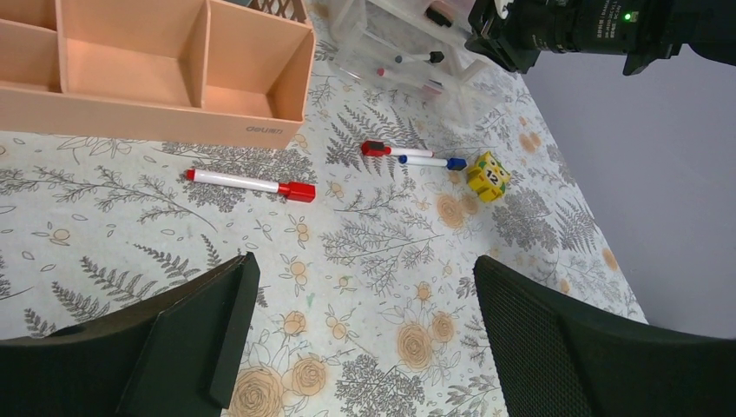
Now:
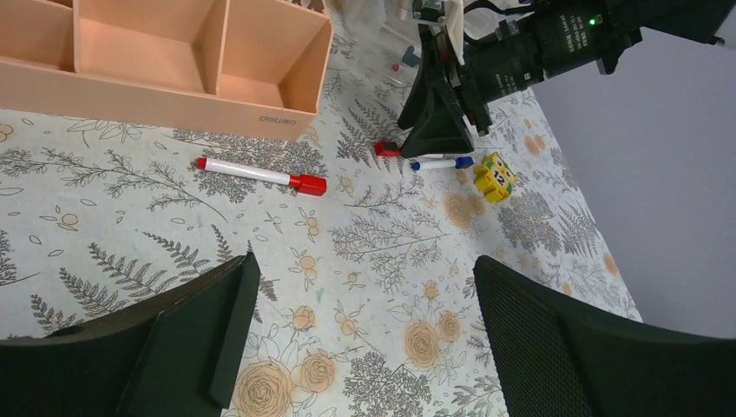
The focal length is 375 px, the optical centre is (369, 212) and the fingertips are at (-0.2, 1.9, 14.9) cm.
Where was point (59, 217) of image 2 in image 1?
[51, 233]
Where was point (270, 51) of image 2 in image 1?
[256, 62]
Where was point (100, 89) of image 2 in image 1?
[88, 107]
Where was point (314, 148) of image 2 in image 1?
[303, 156]
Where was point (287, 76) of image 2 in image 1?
[275, 85]
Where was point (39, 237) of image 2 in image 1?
[32, 253]
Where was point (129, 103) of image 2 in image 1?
[117, 120]
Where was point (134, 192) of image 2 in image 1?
[124, 206]
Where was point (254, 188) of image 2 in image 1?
[243, 197]
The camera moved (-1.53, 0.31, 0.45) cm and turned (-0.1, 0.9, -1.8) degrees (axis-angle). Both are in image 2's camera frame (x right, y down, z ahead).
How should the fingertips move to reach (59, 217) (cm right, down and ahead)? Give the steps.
Match in image 1: (51, 233)
Lens distortion: small
With the camera's turn undone = (51, 233) rotated by (0.1, -0.9, 1.8) degrees = (40, 222)
Parallax in x = 40 - 59 = -19 px
Pixels from centre = 40 - 369 = -329 px
Depth = (focal length * move right - pixels from centre * move ahead) / parallax = (375 * (-1.53) - (-329) * 0.45) / (-19) = (-573.75 - (-148.05)) / (-19) = -425.7 / (-19) = 22.4 cm
Right of the camera ~ -18.9 cm
Down from the camera ~ 0.3 cm
From the fingertips = (right, down, depth) - fingertips = (-18.9, 0.3, 22.4) - (-0.2, 1.9, 14.9) = (-18.7, -1.6, 7.5) cm
Between the fingers? no
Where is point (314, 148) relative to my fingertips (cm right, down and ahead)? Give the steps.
Match in image 1: (303, 156)
Lens distortion: small
With the camera's turn undone = (303, 156) rotated by (0.1, -0.9, 1.8) degrees = (299, 153)
Parallax in x = 299 - 314 = -15 px
Pixels from centre = 299 - 369 = -70 px
Depth = (focal length * move right - pixels from centre * move ahead) / parallax = (375 * (-1.53) - (-70) * 0.45) / (-15) = (-573.75 - (-31.5)) / (-15) = -542.25 / (-15) = 36.1 cm
Right of the camera = (x - centre x) * depth / focal length = (314 - 369) * 36.1 / 375 = -5.3 cm
Down from the camera = (y - centre y) * depth / focal length = (148 - 212) * 36.1 / 375 = -6.2 cm
From the fingertips = (right, down, depth) - fingertips = (-5.3, -6.2, 36.1) - (-0.2, 1.9, 14.9) = (-5.1, -8.1, 21.2) cm
Between the fingers? no
